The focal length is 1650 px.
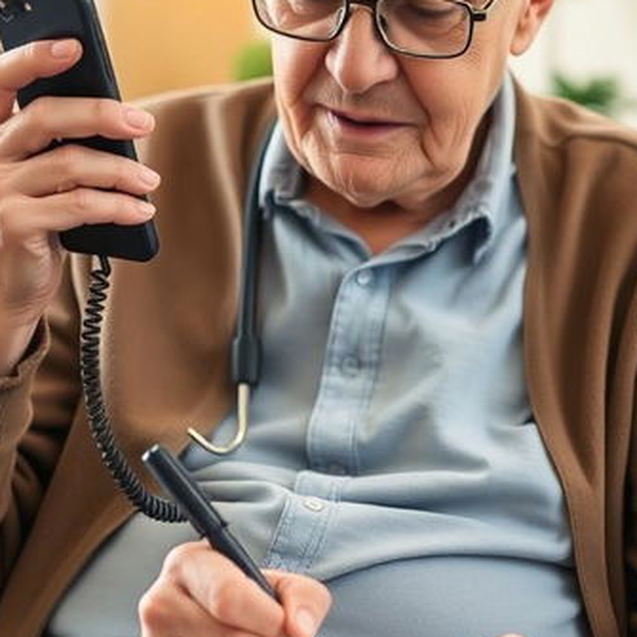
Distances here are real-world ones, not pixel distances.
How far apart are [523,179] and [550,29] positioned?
69.0 inches

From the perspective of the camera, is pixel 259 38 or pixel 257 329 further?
pixel 259 38

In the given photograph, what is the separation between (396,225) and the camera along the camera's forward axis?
4.74 feet

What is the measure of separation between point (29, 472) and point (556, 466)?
0.45 meters

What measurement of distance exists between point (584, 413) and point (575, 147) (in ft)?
0.89

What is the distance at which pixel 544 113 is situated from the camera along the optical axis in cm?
154

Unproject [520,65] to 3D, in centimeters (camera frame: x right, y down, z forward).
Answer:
(40, -50, 321)

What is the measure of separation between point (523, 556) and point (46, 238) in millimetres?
445

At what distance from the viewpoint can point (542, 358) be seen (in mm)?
1361

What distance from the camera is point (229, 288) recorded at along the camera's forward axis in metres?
1.44

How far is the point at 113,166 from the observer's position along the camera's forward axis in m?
1.22

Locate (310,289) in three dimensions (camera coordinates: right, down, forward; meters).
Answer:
(-0.01, -0.02, 1.41)

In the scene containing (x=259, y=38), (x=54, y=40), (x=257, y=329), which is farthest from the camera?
(x=259, y=38)

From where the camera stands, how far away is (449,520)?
4.24 ft

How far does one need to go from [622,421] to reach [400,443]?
18 centimetres

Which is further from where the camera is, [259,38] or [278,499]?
[259,38]

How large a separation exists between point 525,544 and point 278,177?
0.40 m

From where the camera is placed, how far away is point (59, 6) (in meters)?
1.17

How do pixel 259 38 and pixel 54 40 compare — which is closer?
pixel 54 40

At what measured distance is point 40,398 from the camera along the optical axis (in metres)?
1.42

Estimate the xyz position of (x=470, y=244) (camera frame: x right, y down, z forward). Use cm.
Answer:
(13, -6, 142)

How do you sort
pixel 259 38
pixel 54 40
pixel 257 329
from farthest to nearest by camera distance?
pixel 259 38 → pixel 257 329 → pixel 54 40

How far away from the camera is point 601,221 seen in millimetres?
1419
